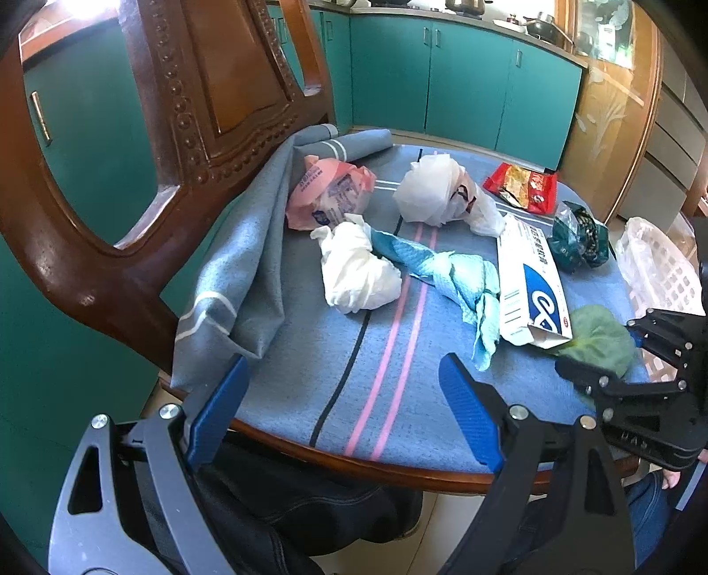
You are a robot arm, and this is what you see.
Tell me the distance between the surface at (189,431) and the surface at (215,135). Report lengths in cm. In the real scene, the surface at (189,431) and the surface at (215,135) are separated by 19.0 cm, point to point.
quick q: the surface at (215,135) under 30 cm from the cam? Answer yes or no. Yes.
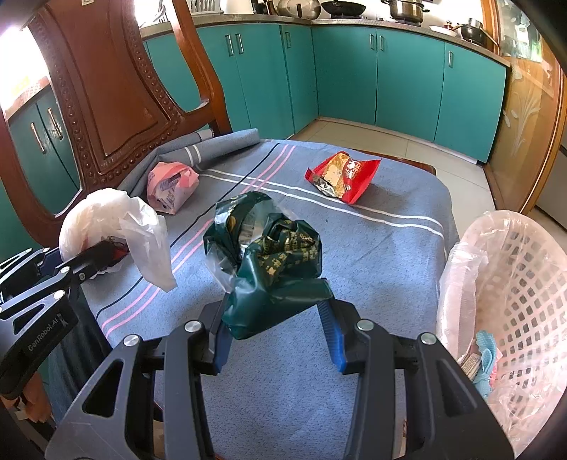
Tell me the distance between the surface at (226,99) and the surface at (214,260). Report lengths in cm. In the real scene, the surface at (226,99) and the surface at (214,260) are separated by 85.3 cm, point to point.
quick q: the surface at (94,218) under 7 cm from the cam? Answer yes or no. No.
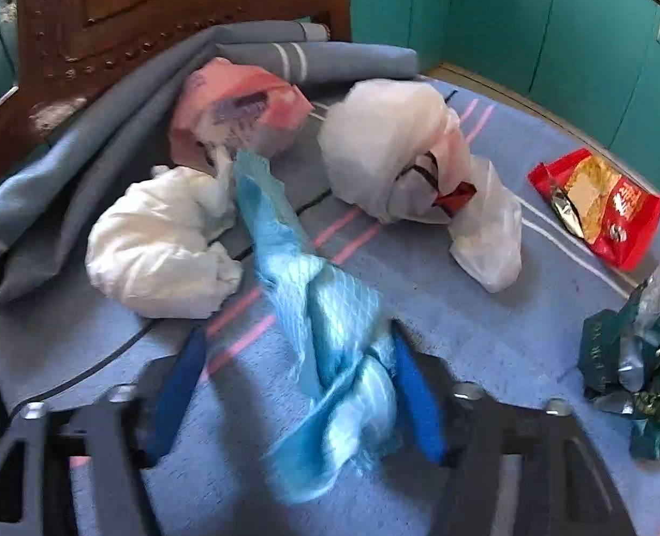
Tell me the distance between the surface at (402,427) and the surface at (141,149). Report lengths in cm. In the real scene, the surface at (402,427) and the surface at (141,149) are separated by 19.0 cm, point to point.
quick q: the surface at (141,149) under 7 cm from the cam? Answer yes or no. No.
